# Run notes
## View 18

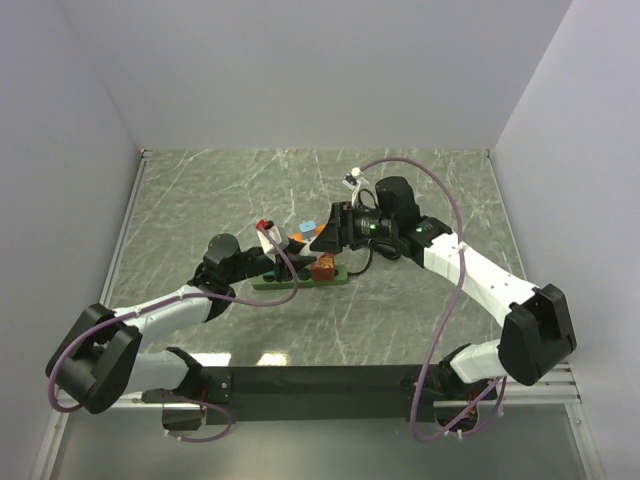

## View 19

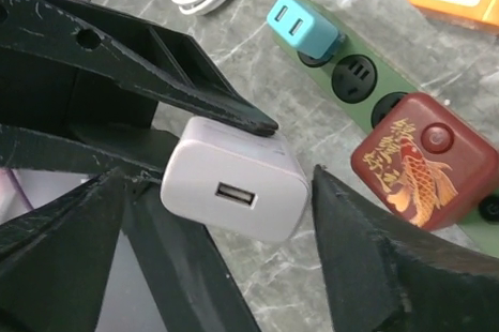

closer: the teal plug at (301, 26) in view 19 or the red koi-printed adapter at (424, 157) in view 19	the red koi-printed adapter
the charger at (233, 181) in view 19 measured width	4.6 centimeters
